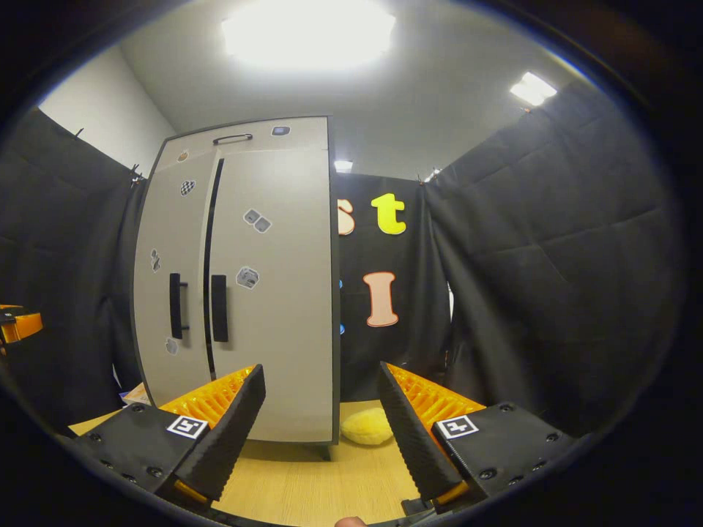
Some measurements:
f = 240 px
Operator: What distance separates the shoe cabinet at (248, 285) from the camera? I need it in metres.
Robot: 0.38 metres or so.
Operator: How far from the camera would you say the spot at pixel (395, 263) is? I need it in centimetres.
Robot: Maybe 126 centimetres.
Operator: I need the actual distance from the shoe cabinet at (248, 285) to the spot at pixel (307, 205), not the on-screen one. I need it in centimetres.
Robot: Roughly 21 centimetres in a straight line.
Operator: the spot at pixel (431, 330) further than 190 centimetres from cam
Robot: No
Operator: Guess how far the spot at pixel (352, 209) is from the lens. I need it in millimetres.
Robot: The spot at pixel (352, 209) sits about 1291 millimetres away.
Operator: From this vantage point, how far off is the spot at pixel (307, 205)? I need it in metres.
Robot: It's about 0.45 metres away.
